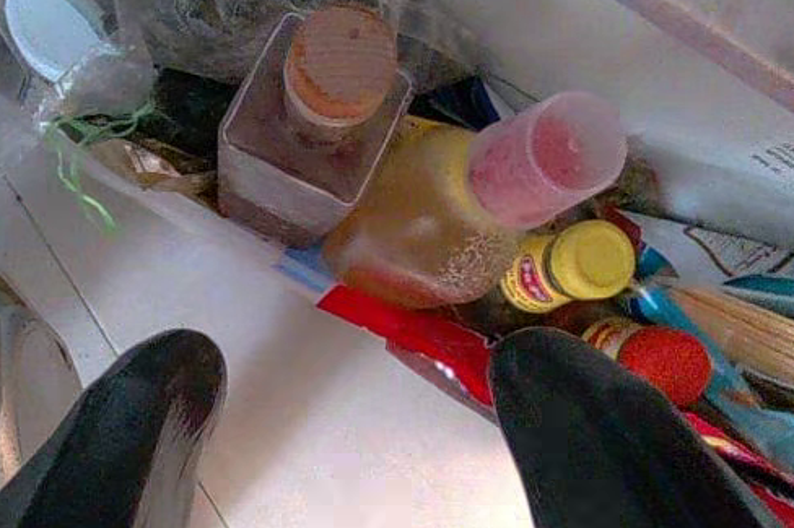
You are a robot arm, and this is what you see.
1. Suppose the tan cap near <342, 60> is pushed on its right side, camera view. Does it slide toward the red cap near <667, 358>?
A. no
B. yes
A. no
2. Splitting the image down the middle and listing items per half, on which half's list, left or right, does the red cap near <667, 358> not appear?
A. right
B. left
B. left
